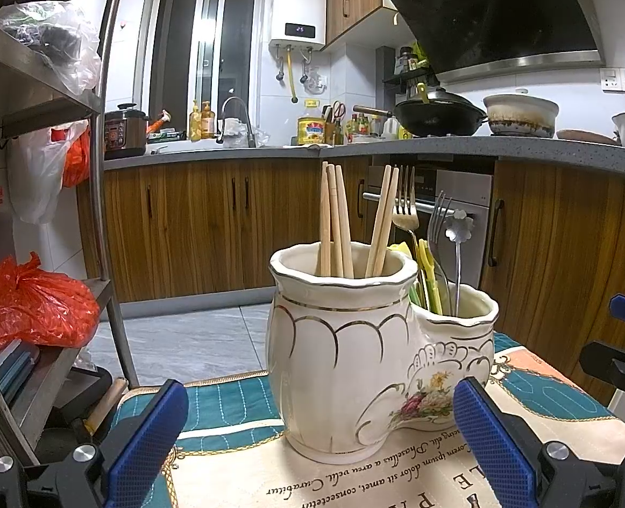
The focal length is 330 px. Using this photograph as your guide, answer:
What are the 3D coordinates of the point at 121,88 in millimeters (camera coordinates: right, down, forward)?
(-1097, -997, 1518)

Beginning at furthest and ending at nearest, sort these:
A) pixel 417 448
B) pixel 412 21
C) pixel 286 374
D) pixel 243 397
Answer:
pixel 412 21, pixel 243 397, pixel 417 448, pixel 286 374

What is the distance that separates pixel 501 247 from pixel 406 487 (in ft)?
2.023

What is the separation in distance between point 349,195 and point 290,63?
119.8cm

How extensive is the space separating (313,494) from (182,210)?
1458 millimetres

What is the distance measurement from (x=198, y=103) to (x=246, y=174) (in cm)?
87.6

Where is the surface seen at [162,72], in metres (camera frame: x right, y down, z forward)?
(-0.982, -1.230, 1.798)

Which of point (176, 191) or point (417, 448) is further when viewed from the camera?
point (176, 191)

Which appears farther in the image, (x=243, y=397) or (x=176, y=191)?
(x=176, y=191)

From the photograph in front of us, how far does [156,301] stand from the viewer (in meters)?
1.497

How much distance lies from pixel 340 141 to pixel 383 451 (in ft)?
6.383

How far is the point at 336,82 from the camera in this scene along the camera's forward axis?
195.3 centimetres

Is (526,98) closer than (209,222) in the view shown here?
Yes

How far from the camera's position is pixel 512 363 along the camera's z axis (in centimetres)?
29.3

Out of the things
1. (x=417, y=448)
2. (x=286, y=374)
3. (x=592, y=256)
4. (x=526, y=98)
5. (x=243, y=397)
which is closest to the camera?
(x=286, y=374)

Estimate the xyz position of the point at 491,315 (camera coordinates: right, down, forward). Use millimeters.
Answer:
(122, 39, 199)

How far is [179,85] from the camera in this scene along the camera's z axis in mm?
1862

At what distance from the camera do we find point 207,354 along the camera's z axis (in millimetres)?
1221

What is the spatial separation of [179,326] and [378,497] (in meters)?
1.439

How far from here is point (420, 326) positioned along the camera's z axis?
0.198m

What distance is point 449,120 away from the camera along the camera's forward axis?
1068mm

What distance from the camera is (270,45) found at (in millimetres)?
1827

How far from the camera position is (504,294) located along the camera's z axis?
636mm
